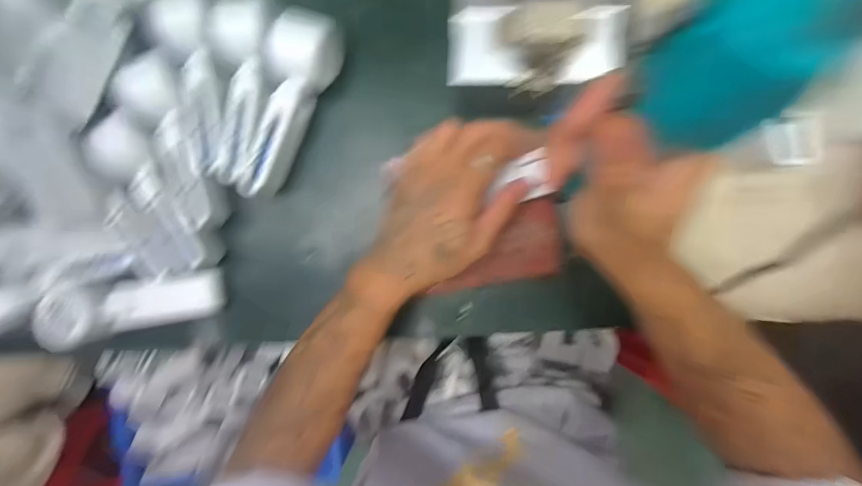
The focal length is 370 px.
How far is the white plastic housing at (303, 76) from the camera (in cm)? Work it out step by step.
Opposite edges: (308, 10), (271, 196)
Real span ≈ 17.9 cm
Span in pixels = √((308 − 271)² + (196 − 10)²) = 190 px
Distance = focal length × real span ÷ span in pixels = 370 × 17.9 ÷ 190 = 34.9 cm
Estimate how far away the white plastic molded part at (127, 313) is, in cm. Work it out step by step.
Opposite edges: (30, 324), (225, 298)
Real span ≈ 19.9 cm
Span in pixels = √((225 − 30)² + (324 − 298)²) = 197 px
Distance = focal length × real span ÷ span in pixels = 370 × 19.9 ÷ 197 = 37.4 cm
